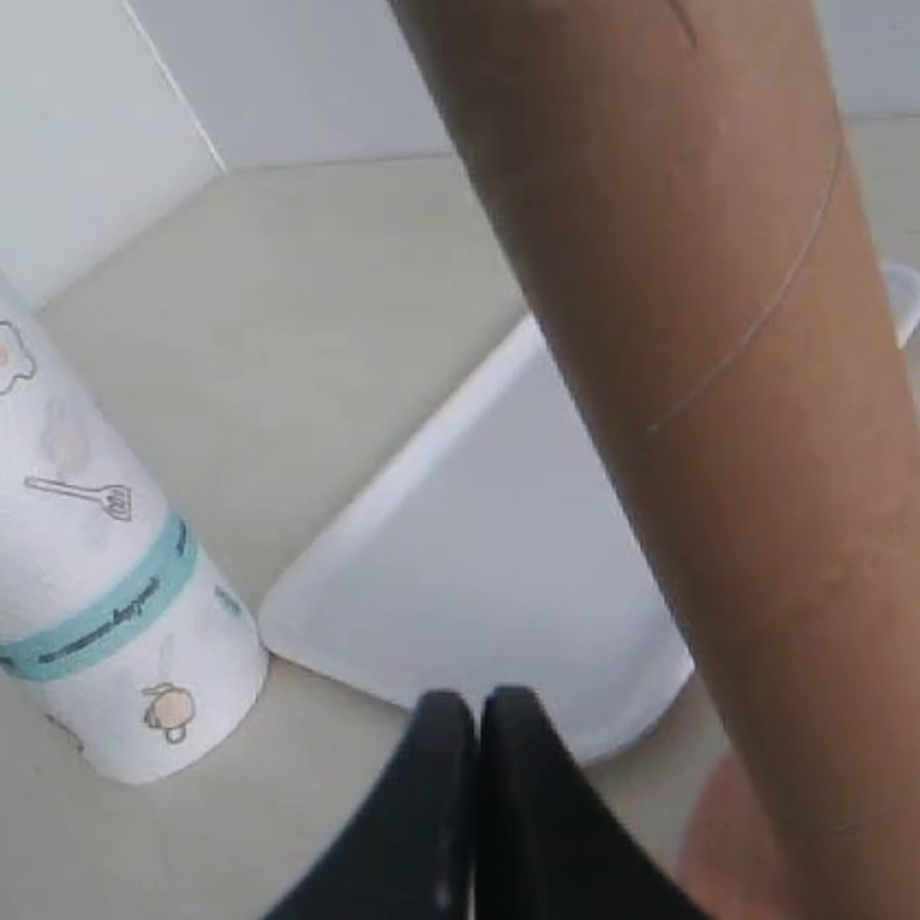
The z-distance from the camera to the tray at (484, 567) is 0.42 m.
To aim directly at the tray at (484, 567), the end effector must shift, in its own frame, down.
